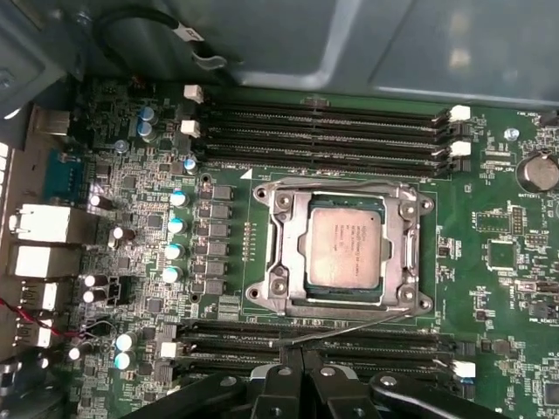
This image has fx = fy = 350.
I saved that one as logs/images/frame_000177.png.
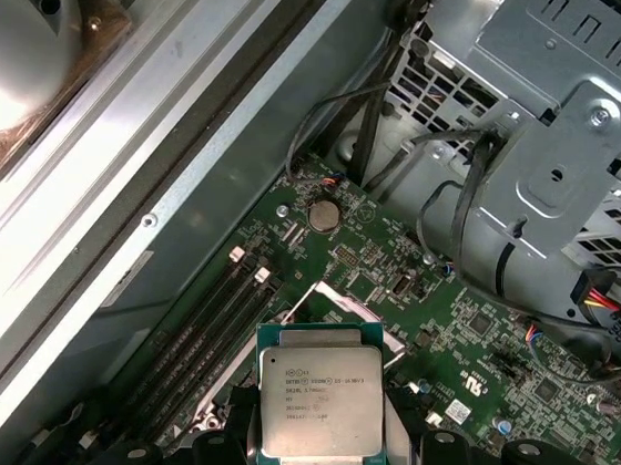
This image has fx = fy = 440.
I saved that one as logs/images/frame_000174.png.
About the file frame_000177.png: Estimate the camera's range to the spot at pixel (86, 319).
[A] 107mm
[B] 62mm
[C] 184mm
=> [C]
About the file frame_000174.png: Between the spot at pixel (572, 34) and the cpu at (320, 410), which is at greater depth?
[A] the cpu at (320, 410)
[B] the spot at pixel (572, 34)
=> [B]
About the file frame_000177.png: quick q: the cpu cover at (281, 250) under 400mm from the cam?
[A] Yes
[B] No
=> [A]
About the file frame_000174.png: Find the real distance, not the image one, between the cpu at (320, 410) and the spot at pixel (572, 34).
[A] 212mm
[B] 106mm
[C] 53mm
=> [A]
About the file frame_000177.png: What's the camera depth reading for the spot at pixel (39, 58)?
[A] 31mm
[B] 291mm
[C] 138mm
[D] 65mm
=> [C]
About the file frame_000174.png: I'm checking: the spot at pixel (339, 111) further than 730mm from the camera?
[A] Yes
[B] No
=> [B]
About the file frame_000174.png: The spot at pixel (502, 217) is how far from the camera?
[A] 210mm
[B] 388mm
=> [A]
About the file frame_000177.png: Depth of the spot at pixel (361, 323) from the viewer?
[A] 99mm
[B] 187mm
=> [B]
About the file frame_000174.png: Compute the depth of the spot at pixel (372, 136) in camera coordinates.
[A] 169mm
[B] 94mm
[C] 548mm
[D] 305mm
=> [D]
